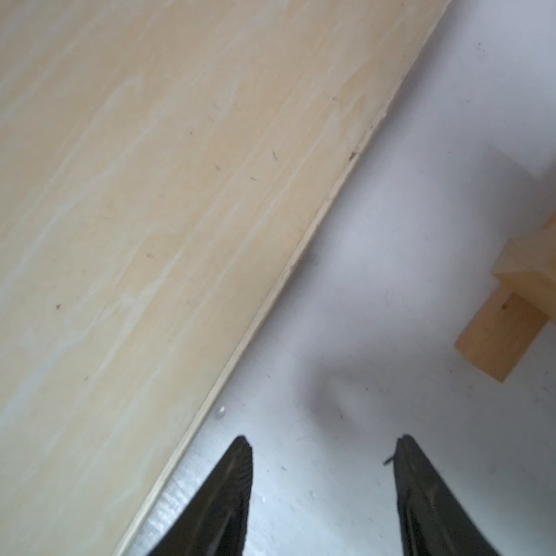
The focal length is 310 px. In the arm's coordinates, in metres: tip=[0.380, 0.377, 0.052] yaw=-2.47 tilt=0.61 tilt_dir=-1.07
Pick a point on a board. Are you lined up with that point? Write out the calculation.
Board: at (121, 149)
Spot straight below the gripper: (315, 416)
Offset right in the image ≈ -0.072 m
Offset up in the image ≈ 0.093 m
Image right, in the arm's axes = (cos(yaw), sin(yaw)) = (cos(-2.47), sin(-2.47)) = (-0.783, -0.622)
Image up, in the arm's axes = (-sin(yaw), cos(yaw)) = (0.622, -0.783)
Move = offset right · image right + offset up · image up = -0.072 · (-0.783, -0.622) + 0.093 · (0.622, -0.783) = (0.114, -0.028) m
New position = tip + move = (0.380, 0.377) + (0.114, -0.028) = (0.494, 0.349) m
Length of the move = √(0.114² + (-0.028)²) = 0.117 m
Lined up (within 0.02 m)? 0.117 ≥ 0.02, so no
